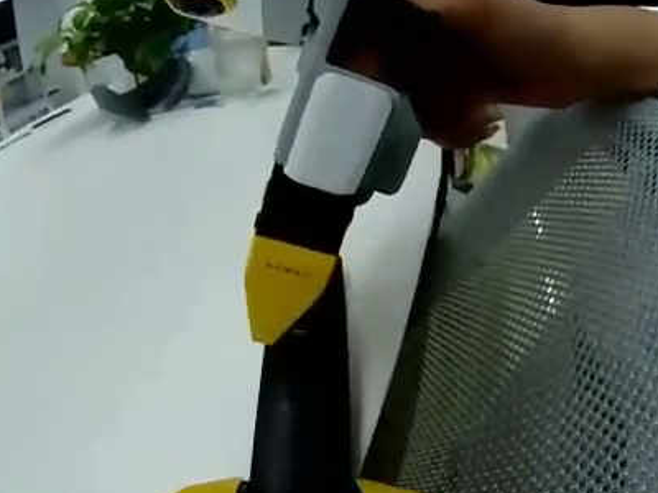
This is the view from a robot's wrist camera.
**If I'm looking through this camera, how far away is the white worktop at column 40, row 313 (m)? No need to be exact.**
~0.17 meters.

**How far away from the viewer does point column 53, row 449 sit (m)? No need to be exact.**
~0.10 meters.

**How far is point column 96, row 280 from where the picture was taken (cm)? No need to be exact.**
~19 centimeters.

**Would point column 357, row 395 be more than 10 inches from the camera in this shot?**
Nope.

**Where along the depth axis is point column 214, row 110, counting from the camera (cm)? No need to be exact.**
~48 centimeters.

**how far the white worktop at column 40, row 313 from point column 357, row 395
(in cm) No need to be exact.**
~21 centimeters.

